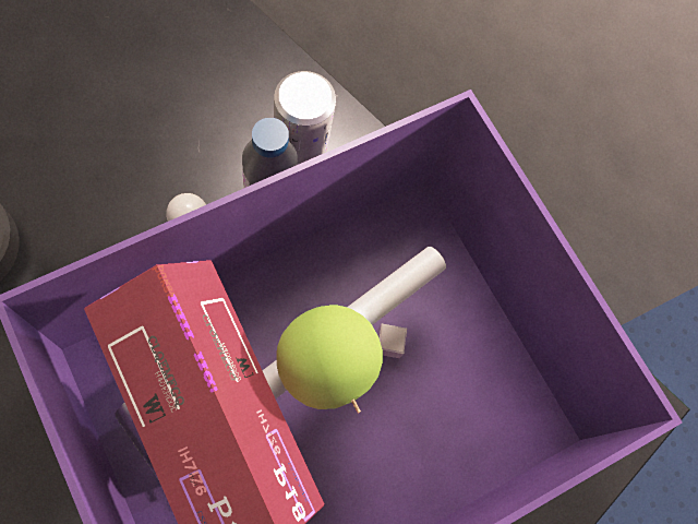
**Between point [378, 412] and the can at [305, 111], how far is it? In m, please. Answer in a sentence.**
Point [378, 412] lies at a distance from the can at [305, 111] of about 0.279 metres.

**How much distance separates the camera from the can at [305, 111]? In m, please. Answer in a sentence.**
Relative to the camera, the can at [305, 111] sits at a depth of 0.635 metres.

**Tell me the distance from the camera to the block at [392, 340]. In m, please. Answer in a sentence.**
The depth at the block at [392, 340] is 0.691 metres.

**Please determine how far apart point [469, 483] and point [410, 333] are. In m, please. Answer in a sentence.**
The estimated distance from point [410, 333] to point [469, 483] is 0.145 metres.

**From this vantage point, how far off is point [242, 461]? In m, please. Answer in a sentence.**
Relative to the camera, point [242, 461] sits at a depth of 0.485 metres.

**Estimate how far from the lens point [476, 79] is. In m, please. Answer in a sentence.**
In this image, the depth of point [476, 79] is roughly 1.240 metres.

